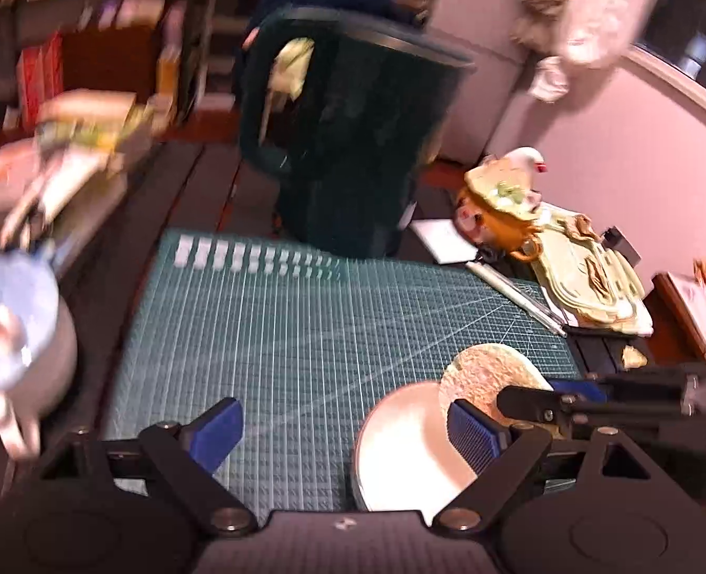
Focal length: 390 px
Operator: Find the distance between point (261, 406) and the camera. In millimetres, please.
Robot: 266 mm
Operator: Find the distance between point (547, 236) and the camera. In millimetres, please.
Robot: 514 mm
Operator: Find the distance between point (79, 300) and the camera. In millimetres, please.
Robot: 281 mm
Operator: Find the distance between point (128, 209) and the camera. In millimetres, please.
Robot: 377 mm
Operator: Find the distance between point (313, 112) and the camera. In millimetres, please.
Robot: 325 mm
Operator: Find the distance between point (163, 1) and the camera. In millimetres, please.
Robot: 1211 mm
